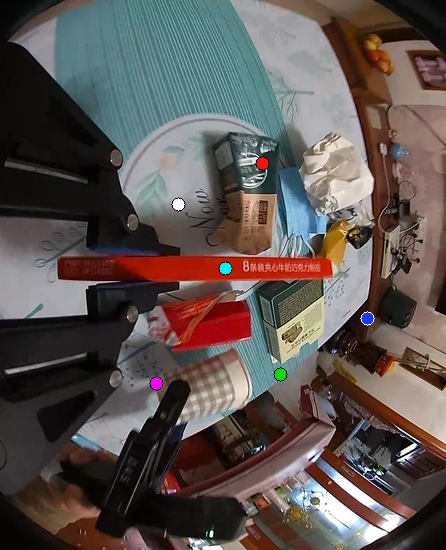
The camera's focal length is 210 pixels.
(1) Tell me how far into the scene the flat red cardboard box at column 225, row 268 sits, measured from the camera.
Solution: 11.2 centimeters.
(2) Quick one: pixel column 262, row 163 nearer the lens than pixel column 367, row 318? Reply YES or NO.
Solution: YES.
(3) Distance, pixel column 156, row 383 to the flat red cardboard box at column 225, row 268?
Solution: 13.6 centimeters.
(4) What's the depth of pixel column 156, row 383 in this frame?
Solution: 16.9 centimeters.
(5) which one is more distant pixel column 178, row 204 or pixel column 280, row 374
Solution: Pixel column 280, row 374.
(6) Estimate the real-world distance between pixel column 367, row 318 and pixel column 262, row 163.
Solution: 168.2 centimeters.
